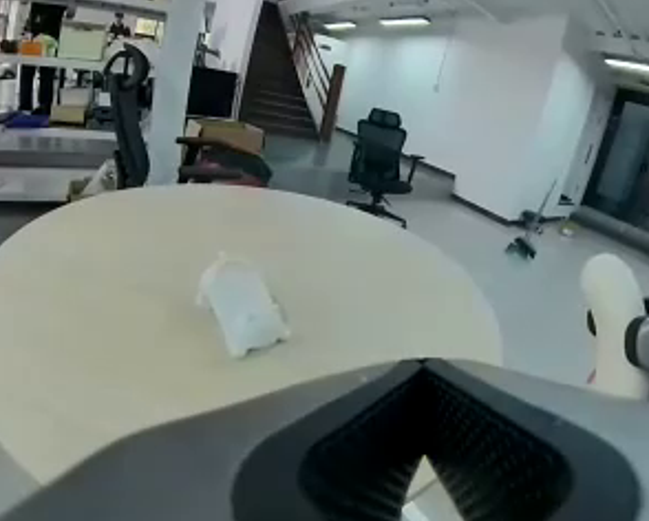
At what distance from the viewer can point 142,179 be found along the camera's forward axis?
134.8cm

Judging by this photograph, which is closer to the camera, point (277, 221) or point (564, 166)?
point (277, 221)

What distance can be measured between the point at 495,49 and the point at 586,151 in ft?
8.097

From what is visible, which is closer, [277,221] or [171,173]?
[277,221]

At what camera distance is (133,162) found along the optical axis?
4.179 ft

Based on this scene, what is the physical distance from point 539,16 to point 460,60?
141.1cm

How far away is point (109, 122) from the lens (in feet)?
6.793

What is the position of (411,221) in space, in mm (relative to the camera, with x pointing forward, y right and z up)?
(3583, 952, 418)

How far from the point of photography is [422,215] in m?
3.806

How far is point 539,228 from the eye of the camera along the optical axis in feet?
13.062

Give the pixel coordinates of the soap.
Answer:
(608, 316)

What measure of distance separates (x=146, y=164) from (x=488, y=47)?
470.7cm

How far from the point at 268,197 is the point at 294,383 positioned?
2.485ft

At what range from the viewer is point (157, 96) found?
2276 millimetres

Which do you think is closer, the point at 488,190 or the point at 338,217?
the point at 338,217

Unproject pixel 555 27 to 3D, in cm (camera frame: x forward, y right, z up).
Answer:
(292.8, 282.7, 297.4)

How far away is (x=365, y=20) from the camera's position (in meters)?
5.437

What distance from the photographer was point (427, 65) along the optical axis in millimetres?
4818
